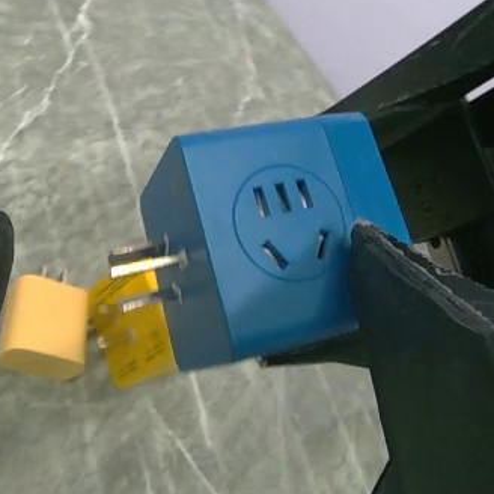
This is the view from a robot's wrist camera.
Input: If a tool sweeps the blue cube plug rightward in the camera image, does the blue cube plug get closer to the yellow cube adapter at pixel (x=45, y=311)?
Output: No
Input: If you number the objects in this photo along a horizontal line so that the yellow cube adapter gets a smaller number than the blue cube plug, do you start counting from the right or left?
Output: Left
